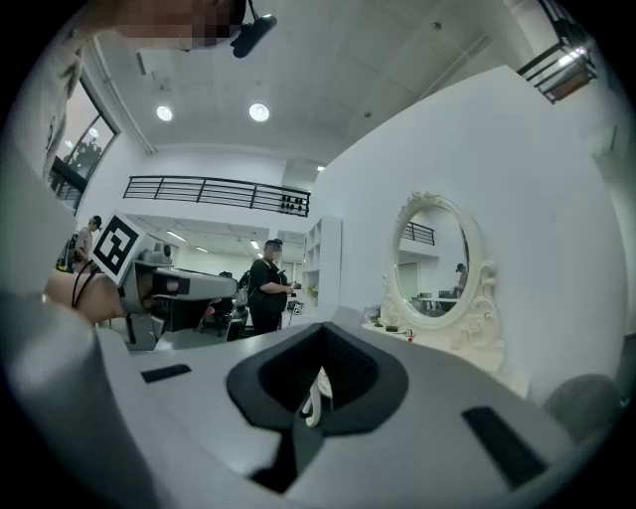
<question>How far off is the spot at (250, 147) from whoever took this picture? Give it in metres. Return JSON.</question>
<answer>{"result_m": 3.7}</answer>
<question>How far off is the spot at (363, 123) from whoever took this picture? Give it in metres. Return JSON.</question>
<answer>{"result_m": 3.3}</answer>
<question>How far off is the spot at (311, 158) from whoever took this picture? Give it in metres. Return JSON.</question>
<answer>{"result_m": 4.3}</answer>
<question>How far off is the spot at (265, 267) from whoever took this picture? Give it in metres. Return JSON.</question>
<answer>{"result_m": 1.5}</answer>
<question>How far off is the spot at (194, 160) from whoever took this picture? Give it in metres. Return JSON.</question>
<answer>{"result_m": 3.4}</answer>
